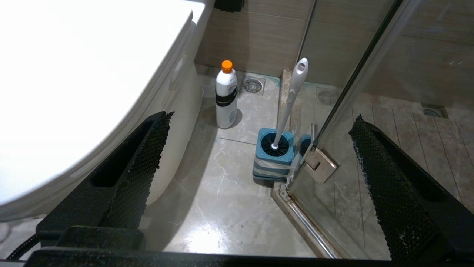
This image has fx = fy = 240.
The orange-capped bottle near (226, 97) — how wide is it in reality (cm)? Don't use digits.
Seven centimetres.
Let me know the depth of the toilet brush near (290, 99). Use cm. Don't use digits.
Forty-nine centimetres.
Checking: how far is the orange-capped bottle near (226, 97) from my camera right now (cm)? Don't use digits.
Seventy-five centimetres.
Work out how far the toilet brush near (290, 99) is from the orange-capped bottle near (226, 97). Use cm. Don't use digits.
Thirty centimetres.
